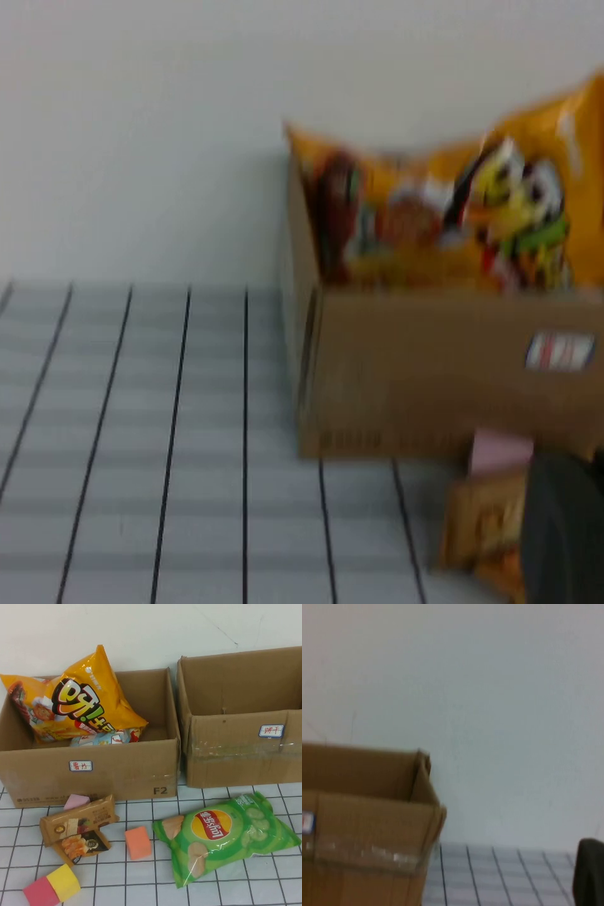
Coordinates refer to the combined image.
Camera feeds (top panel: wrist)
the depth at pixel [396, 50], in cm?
Depth: 54.9 centimeters.
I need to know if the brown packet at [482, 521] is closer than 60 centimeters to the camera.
yes
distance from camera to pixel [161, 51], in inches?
Around 21.3 inches.
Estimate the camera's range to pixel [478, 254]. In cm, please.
It's 50.9 centimeters away.
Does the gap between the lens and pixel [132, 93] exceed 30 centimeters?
yes
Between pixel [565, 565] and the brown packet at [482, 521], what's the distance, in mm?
352 millimeters
